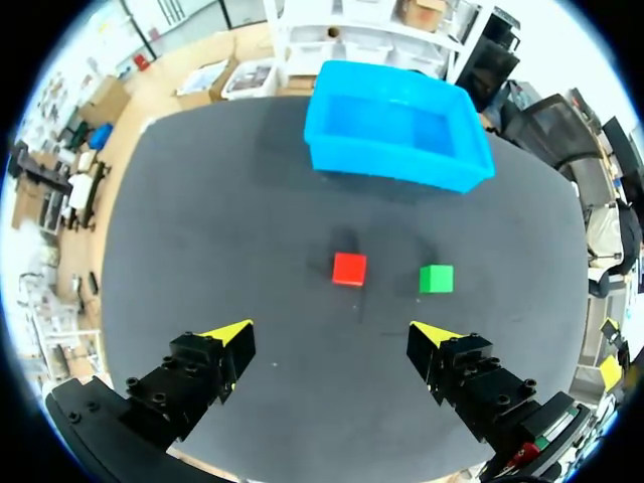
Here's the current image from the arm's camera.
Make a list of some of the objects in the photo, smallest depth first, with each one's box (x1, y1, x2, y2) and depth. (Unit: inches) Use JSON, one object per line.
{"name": "green cube", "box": [420, 265, 454, 294], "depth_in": 8.3}
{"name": "red cube", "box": [332, 253, 367, 287], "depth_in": 8.3}
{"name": "blue plastic bin", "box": [304, 61, 495, 193], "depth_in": 10.9}
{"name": "white plastic bin", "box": [221, 57, 278, 100], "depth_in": 40.8}
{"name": "cardboard box", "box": [287, 75, 317, 90], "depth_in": 44.6}

